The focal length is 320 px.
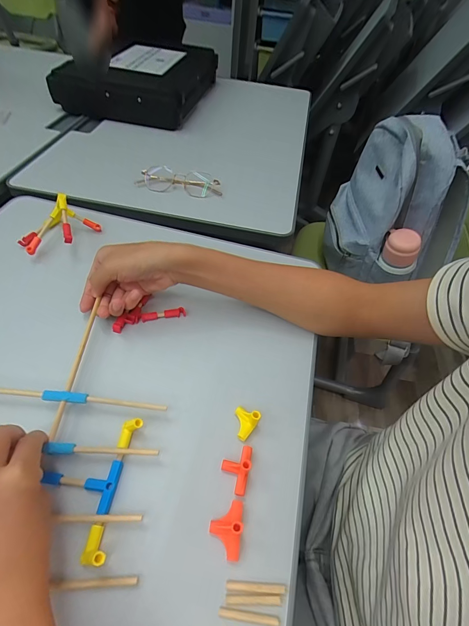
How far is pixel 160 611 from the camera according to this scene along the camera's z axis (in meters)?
0.235

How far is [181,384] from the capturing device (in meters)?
0.352

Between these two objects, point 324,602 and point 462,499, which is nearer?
point 462,499

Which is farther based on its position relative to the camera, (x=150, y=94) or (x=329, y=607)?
(x=150, y=94)

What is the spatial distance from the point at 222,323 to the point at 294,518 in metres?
0.222

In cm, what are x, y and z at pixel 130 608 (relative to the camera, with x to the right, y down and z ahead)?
(-7.7, 21.7, 23.5)

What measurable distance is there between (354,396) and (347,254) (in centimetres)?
53.3

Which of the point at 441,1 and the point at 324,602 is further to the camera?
the point at 441,1

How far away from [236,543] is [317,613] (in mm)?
230

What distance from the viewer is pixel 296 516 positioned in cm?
28.5

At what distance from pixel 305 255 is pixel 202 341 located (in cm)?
81.5

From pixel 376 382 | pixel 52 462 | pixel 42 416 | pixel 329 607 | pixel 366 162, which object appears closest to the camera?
pixel 52 462

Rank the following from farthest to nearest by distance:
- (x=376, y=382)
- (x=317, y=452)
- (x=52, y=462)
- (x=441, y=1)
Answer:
(x=441, y=1)
(x=376, y=382)
(x=317, y=452)
(x=52, y=462)

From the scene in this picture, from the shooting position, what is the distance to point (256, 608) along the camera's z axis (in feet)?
0.792

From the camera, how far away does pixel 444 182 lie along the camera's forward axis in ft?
1.918

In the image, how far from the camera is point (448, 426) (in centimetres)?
27.1

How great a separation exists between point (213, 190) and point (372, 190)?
0.363 metres

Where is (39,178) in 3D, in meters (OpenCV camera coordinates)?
(-0.489, -0.337, 0.802)

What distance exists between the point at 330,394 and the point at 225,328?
79.8cm

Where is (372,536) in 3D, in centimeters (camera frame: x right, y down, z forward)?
(14.0, 22.7, 32.6)

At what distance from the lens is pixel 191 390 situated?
348 mm

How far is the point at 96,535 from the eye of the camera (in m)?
0.256

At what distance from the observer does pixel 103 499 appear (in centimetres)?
27.1
